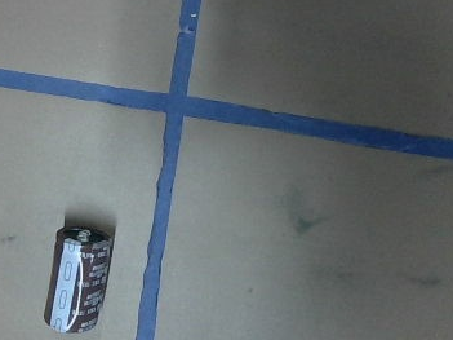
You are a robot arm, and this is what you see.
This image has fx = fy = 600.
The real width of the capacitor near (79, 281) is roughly 3.0 cm.
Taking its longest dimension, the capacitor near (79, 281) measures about 5.7 cm.
